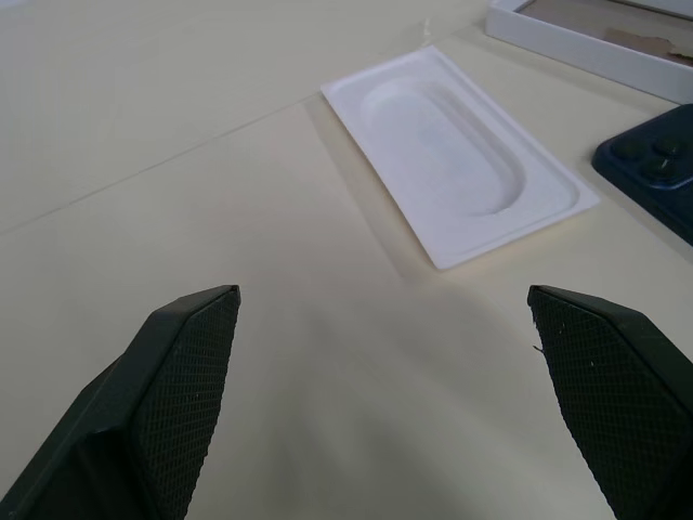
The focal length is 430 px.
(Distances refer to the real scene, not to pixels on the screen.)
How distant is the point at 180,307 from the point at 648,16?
0.348 metres

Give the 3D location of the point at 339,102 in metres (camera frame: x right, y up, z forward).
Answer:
(-0.004, 0.103, 0.275)

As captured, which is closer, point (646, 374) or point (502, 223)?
point (646, 374)

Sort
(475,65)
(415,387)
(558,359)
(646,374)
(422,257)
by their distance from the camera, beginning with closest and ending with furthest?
(646,374)
(558,359)
(415,387)
(422,257)
(475,65)

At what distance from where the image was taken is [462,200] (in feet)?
0.695

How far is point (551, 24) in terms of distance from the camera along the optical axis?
0.290m

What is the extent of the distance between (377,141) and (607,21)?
18.5cm

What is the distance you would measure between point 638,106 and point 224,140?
0.796 ft

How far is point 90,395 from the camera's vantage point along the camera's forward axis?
0.197ft

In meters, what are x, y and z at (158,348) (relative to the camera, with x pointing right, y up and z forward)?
(-0.029, -0.014, 0.066)

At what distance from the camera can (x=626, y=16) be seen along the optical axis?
281 mm

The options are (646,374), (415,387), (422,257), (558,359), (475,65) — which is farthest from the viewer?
(475,65)

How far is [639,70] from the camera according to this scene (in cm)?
24.4

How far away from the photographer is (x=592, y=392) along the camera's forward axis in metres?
0.077

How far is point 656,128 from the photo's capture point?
8.46 inches

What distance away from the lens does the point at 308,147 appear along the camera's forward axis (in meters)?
0.255

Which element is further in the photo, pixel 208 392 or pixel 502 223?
pixel 502 223

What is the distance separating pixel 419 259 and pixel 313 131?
0.117 metres

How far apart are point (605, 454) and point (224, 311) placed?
3.05 inches

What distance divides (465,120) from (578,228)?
0.094 meters

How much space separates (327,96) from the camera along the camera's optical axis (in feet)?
0.911

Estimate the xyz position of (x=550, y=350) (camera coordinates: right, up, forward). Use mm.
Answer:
(45, -20, 93)

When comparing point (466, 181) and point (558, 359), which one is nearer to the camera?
point (558, 359)
